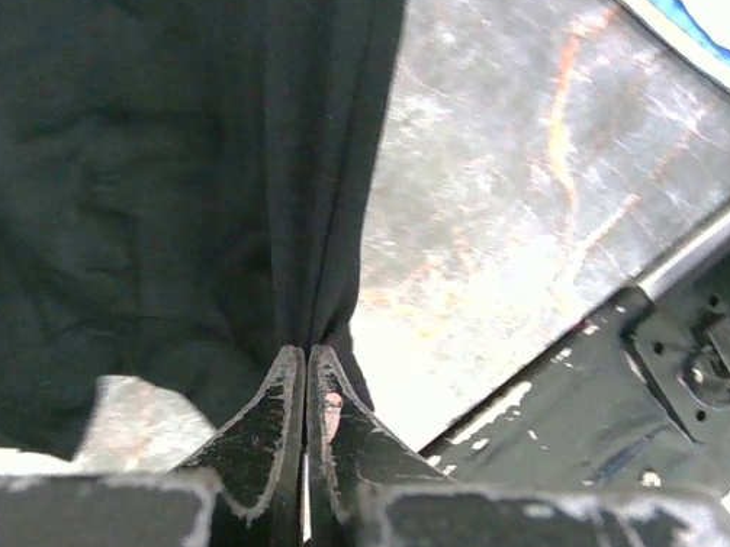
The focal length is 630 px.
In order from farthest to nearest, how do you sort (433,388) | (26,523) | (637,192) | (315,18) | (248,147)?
(637,192), (433,388), (248,147), (315,18), (26,523)

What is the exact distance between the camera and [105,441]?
0.796 ft

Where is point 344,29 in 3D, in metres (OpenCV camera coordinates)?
(-0.007, -0.082, 0.212)

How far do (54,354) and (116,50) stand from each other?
12.8 centimetres

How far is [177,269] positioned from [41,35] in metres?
0.11

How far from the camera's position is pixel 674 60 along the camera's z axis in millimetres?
336

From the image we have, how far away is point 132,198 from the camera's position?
25.1 cm

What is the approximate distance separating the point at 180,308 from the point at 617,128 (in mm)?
230

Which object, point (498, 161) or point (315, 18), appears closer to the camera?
point (315, 18)

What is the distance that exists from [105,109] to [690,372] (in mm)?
295

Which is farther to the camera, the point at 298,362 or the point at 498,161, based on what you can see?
the point at 498,161

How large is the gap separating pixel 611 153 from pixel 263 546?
1.032 ft

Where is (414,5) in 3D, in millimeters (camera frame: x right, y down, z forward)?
(22, -125, 295)

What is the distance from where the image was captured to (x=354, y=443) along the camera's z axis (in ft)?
0.29

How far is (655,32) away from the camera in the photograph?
327 mm

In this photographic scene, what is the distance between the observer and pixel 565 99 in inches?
12.41

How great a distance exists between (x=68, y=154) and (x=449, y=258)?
0.17 m

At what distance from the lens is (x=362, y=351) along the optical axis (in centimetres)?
27.6

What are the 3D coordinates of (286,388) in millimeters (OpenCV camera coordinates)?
(-14, 21, 112)

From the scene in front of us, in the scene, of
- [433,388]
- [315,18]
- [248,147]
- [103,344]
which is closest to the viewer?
[315,18]

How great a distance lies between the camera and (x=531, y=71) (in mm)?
311

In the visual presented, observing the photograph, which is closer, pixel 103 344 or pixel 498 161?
pixel 103 344

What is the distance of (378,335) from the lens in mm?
279
